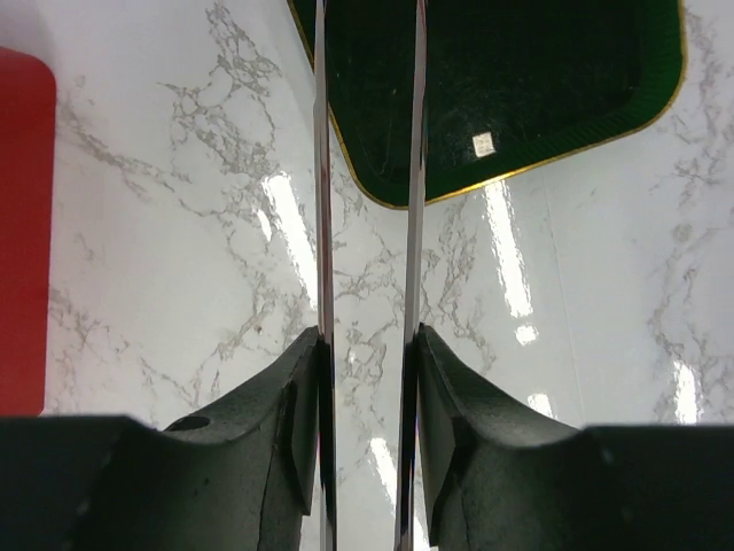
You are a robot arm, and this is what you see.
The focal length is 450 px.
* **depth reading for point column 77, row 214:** 27.3 centimetres
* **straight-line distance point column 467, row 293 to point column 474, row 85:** 12.7 centimetres
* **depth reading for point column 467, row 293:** 29.6 centimetres
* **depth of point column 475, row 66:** 24.6 centimetres
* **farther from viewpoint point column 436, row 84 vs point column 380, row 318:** Point column 380, row 318
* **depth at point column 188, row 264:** 28.6 centimetres
